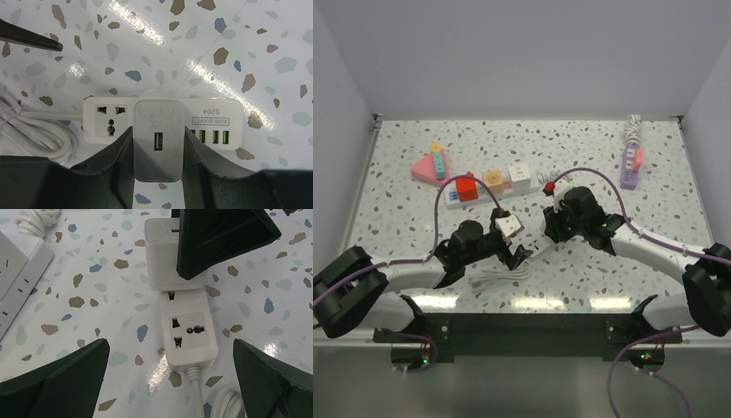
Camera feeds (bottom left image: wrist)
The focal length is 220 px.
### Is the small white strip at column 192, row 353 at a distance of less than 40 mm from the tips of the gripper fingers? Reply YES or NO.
NO

